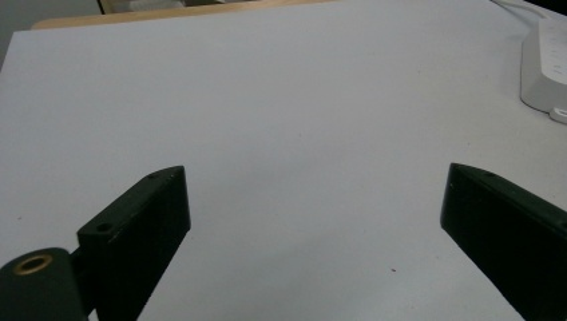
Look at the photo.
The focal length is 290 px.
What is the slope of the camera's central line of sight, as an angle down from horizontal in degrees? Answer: around 46 degrees
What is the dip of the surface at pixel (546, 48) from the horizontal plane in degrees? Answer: around 1 degree
